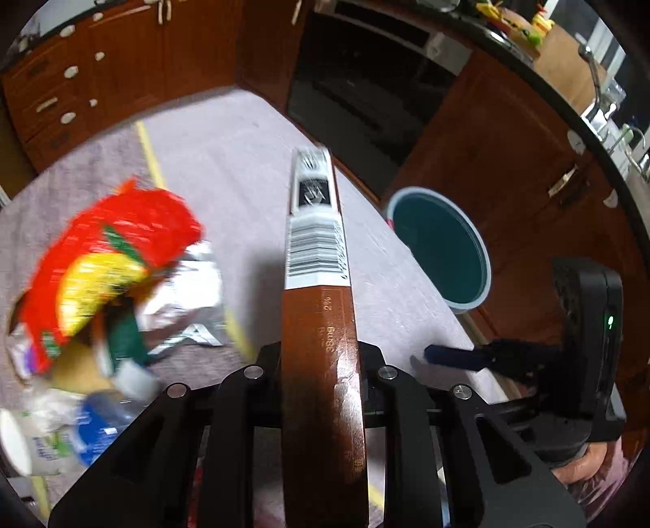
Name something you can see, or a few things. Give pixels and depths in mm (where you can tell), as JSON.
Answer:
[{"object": "plastic water bottle", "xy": [89, 427]}, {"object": "silver foil pouch", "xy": [191, 301], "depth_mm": 179}, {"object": "flat brown box", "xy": [319, 309], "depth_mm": 78}]

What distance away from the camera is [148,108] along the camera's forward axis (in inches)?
34.09

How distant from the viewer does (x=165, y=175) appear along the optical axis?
23.6 centimetres

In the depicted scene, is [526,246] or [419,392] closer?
[419,392]

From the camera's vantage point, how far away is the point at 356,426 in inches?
2.27

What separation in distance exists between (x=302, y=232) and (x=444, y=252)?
0.48m

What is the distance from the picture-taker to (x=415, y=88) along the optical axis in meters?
0.51

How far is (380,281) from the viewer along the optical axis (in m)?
0.24

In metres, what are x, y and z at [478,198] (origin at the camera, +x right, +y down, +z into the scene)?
(0.423, -0.172, 0.545)

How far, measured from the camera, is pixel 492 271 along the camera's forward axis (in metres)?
0.60

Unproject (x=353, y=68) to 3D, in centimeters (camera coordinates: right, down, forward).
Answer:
(11.0, -61.4, 59.9)

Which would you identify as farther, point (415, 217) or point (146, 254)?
point (415, 217)

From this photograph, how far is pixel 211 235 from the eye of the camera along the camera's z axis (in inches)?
8.55

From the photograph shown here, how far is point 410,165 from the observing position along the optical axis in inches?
26.15

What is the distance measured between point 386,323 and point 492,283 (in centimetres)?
61.2

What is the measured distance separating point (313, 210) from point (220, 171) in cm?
20.6

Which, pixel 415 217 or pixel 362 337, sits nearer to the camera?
pixel 362 337

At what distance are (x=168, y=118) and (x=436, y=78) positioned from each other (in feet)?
1.97
